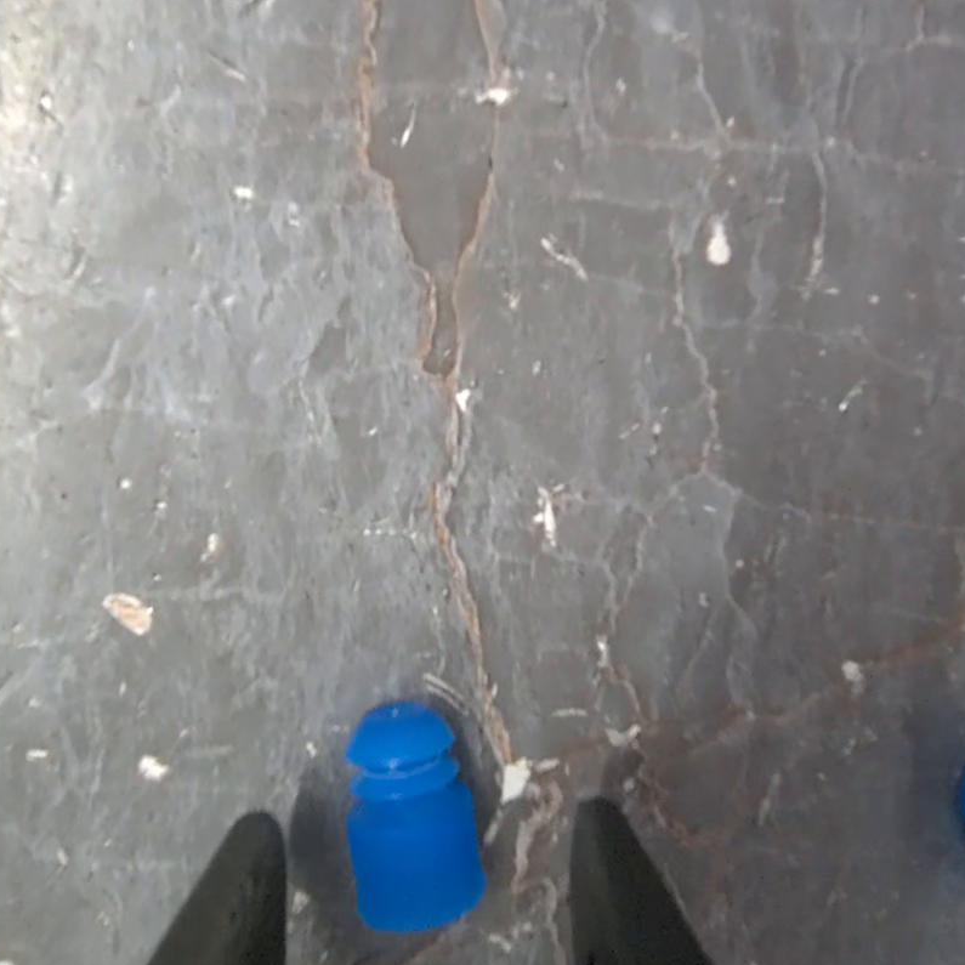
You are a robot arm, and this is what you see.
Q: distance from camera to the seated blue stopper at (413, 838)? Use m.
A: 0.097
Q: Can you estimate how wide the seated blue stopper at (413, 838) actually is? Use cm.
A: 1.5
